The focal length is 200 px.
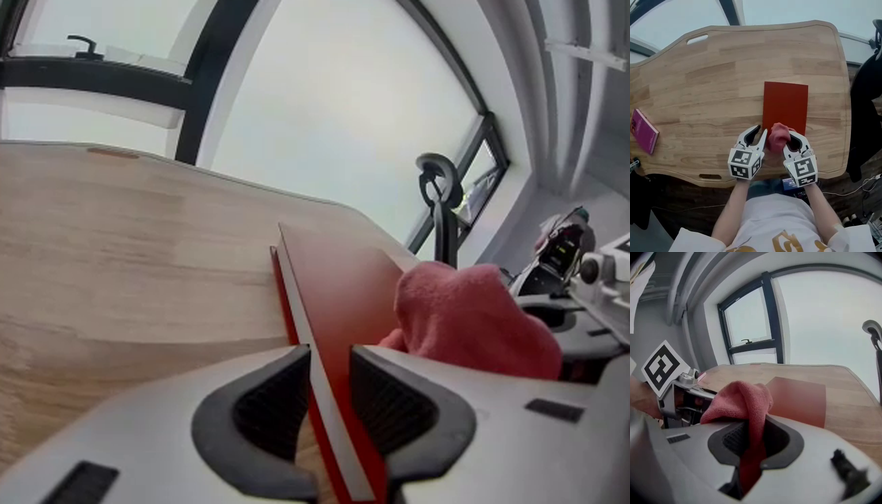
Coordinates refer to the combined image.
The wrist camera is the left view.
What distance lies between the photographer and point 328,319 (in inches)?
5.46

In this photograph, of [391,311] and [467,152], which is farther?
[467,152]

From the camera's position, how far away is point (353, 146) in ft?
3.12

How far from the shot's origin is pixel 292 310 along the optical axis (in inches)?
6.65

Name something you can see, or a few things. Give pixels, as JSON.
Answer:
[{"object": "cloth", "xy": [472, 322]}]

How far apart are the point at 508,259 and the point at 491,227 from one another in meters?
0.63

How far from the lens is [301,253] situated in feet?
0.66

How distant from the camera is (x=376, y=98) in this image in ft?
2.73

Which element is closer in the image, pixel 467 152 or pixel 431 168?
pixel 431 168

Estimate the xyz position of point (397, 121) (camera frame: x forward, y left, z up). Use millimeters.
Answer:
(946, -440, 712)

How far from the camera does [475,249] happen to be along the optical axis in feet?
6.06

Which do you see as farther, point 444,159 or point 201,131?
point 201,131

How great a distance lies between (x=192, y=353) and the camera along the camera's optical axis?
0.11m

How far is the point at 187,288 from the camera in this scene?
15.2cm

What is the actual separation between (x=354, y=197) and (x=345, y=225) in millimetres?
733

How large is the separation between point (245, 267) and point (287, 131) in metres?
0.80

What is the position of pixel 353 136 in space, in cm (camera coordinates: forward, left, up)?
(91.9, -18.7, 57.3)

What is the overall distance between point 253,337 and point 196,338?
3.9 centimetres
